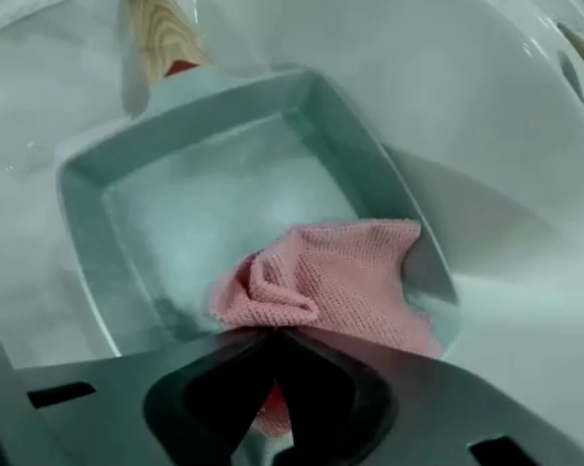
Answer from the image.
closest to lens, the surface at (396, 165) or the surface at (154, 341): surface at (154, 341)
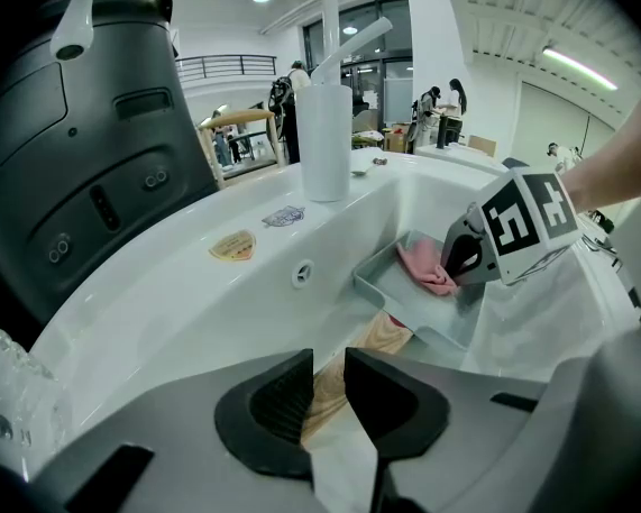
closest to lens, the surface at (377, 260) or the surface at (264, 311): surface at (264, 311)
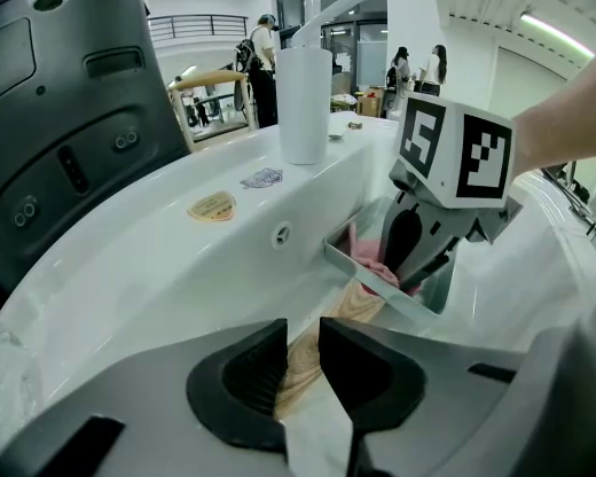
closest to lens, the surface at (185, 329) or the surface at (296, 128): surface at (185, 329)
